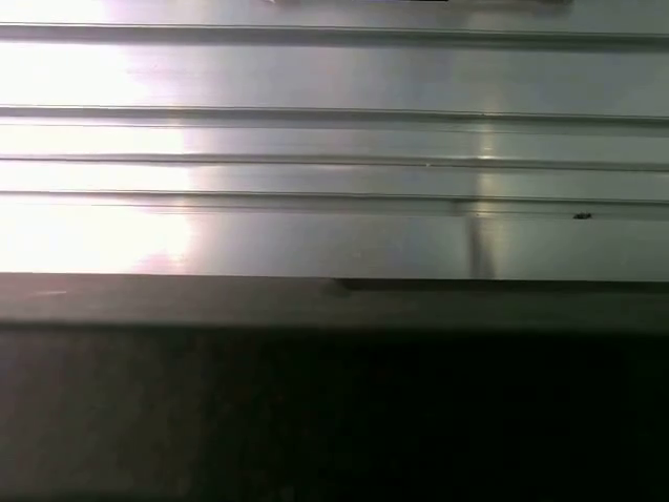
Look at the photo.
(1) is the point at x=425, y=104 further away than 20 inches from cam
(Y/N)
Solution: N.
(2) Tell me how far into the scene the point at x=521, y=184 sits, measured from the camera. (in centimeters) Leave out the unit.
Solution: 20.2
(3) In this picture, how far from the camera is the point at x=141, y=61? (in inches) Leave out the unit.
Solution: 7.8
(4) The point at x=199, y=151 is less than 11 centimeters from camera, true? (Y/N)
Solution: N.
